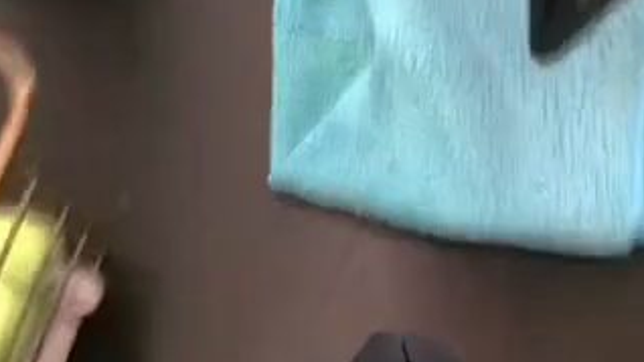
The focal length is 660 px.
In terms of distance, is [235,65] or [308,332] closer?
[308,332]

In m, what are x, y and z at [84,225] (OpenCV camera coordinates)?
(-0.105, 0.020, 0.291)

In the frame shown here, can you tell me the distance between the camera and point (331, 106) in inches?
11.44

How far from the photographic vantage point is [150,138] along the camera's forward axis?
30.4cm

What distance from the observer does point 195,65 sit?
31.7 cm

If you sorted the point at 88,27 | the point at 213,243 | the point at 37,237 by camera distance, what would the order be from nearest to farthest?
the point at 37,237 < the point at 213,243 < the point at 88,27

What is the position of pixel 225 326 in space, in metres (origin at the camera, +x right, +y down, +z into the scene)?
(-0.039, 0.060, 0.265)

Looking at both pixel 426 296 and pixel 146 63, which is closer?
pixel 426 296

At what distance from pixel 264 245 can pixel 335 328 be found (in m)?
0.05

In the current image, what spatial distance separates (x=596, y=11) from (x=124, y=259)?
210 mm

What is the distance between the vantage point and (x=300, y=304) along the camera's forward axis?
26.5cm

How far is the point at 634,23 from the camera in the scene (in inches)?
11.17

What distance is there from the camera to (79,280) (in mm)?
259

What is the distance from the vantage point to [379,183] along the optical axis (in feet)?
0.89

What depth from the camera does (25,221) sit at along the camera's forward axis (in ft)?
0.78

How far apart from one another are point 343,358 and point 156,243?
0.10m

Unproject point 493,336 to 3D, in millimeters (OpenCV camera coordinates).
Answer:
(67, 61, 250)

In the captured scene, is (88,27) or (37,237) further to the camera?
(88,27)

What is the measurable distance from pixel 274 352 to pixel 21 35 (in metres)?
0.20

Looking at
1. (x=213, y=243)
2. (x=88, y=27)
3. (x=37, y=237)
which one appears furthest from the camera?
(x=88, y=27)

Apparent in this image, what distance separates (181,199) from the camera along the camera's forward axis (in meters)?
0.29

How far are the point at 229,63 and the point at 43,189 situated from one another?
0.336ft

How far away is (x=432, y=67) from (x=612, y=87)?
0.07 meters
